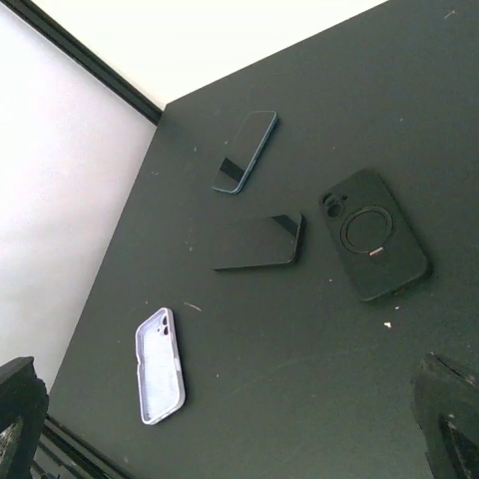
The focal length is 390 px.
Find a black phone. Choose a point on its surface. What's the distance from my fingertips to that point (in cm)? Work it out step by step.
Where the fingertips would meet: at (228, 376), depth ≈ 9.6 cm
Black phone: at (384, 259), depth ≈ 37.9 cm
Forward = object depth − fingertip depth = 37.9 − 9.6 = 28.3 cm
Right of the fingertips ≈ 16.0 cm
Down from the fingertips ≈ -1.5 cm
Distance = √(forward² + right² + down²) = √(28.3² + 16.0² + (-1.5)²) = 32.5 cm
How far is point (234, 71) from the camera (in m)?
0.797
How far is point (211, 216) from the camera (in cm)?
62.2
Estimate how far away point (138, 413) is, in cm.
53.8
